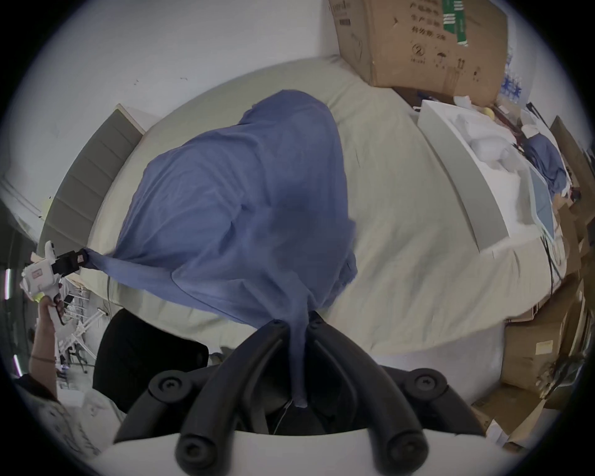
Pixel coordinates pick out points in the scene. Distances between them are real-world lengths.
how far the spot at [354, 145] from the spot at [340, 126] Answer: Roughly 6.6 cm.
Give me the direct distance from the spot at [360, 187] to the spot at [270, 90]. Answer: Looks like 51.1 cm.
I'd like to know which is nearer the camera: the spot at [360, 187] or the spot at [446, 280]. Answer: The spot at [446, 280], it seems.
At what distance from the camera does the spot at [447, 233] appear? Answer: 18.3 cm, roughly.
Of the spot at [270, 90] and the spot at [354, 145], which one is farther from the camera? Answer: The spot at [270, 90], it's more distant.
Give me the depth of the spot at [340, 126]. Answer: It's 29.7 cm away.
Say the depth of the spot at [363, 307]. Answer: Somewhere near 17.8 cm.
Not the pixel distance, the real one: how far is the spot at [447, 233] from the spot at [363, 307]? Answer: Straight line: 15.2 cm.
